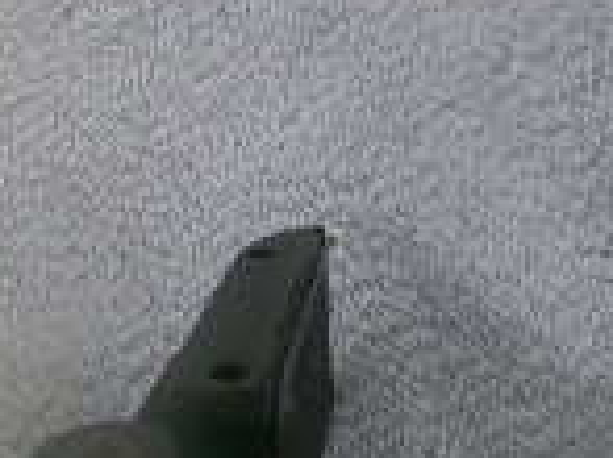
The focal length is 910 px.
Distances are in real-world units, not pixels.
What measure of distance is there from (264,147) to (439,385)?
0.203 ft

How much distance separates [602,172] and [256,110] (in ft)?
0.211

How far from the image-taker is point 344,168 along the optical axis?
0.518ft

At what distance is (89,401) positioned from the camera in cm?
14.3

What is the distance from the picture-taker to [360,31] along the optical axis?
0.561 feet

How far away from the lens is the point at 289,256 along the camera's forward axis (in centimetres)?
9.8

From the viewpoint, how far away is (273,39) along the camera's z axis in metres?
0.176

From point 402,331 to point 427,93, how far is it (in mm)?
50

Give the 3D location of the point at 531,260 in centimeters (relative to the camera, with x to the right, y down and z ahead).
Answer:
(3.4, 0.5, 13.1)

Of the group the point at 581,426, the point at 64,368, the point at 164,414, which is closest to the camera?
the point at 164,414

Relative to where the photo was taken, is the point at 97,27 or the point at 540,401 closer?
the point at 540,401

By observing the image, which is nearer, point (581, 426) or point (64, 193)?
point (581, 426)

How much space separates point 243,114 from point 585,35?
0.063 metres

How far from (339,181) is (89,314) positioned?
0.154ft

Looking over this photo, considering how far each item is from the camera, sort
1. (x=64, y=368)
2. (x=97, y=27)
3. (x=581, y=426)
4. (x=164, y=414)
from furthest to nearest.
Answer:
(x=97, y=27)
(x=64, y=368)
(x=581, y=426)
(x=164, y=414)

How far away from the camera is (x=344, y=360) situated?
13.0 centimetres

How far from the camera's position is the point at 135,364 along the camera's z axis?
0.144 m

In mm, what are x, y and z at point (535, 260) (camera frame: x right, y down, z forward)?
(34, 5, 130)

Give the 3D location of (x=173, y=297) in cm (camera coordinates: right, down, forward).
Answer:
(-2.1, 1.1, 15.1)

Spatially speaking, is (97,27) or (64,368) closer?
(64,368)

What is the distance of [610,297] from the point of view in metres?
0.119

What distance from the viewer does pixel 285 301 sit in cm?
8.7
